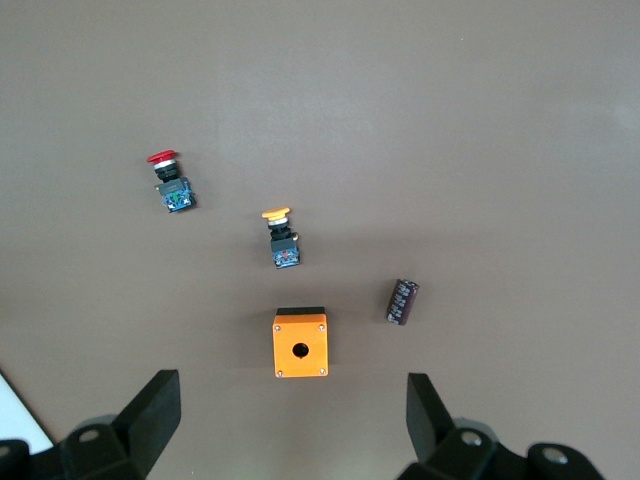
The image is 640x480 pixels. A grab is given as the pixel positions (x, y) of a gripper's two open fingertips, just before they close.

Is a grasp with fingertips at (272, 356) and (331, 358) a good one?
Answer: Yes

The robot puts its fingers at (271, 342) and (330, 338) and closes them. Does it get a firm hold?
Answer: Yes

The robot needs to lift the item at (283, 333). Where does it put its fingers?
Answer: [[269, 341], [333, 338]]

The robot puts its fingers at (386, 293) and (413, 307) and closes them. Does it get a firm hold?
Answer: Yes

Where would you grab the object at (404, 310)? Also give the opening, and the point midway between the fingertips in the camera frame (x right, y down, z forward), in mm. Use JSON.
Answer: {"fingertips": [[385, 295], [415, 304]], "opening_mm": 48, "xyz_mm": [114, 85, 567]}

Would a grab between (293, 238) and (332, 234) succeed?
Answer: No

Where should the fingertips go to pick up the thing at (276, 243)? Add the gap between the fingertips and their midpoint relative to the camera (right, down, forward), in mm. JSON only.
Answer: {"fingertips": [[264, 240], [304, 232]], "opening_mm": 58, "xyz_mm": [-54, -7, 546]}

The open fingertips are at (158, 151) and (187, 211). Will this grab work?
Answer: Yes

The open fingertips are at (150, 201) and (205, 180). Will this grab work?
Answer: Yes

